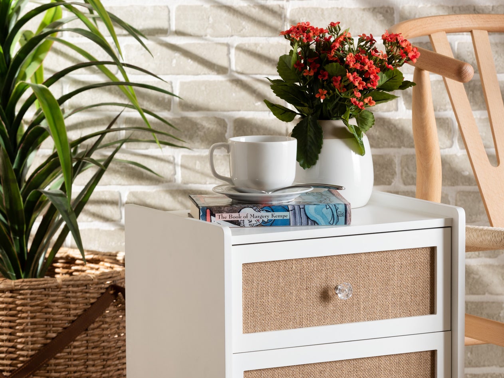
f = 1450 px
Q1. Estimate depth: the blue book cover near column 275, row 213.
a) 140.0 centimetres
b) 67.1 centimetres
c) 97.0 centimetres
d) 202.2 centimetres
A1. d) 202.2 centimetres

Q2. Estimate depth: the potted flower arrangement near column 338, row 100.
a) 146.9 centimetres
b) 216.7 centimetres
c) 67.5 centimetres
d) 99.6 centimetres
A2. b) 216.7 centimetres

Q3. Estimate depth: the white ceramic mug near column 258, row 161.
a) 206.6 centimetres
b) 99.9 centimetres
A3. a) 206.6 centimetres

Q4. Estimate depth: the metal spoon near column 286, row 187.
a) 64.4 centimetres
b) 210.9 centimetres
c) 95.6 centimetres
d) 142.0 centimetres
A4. b) 210.9 centimetres

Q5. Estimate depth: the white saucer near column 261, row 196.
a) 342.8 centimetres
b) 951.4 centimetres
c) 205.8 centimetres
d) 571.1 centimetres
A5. c) 205.8 centimetres

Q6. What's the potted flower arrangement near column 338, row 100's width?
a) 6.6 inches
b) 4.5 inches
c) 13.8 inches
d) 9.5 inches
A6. d) 9.5 inches

